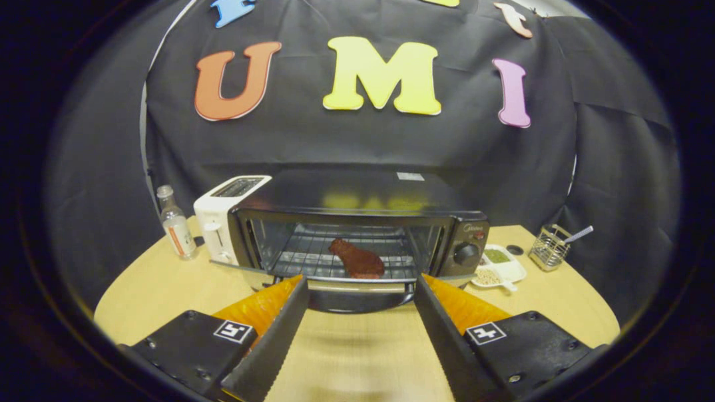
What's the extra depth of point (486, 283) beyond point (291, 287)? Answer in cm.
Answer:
21.3
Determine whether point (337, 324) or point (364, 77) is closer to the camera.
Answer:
point (337, 324)
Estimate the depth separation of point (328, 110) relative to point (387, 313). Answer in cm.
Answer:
25.0
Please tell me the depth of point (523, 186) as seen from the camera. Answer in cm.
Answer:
63.9
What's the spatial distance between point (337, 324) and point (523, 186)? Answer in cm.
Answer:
81.1
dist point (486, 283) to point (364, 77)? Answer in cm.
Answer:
67.5
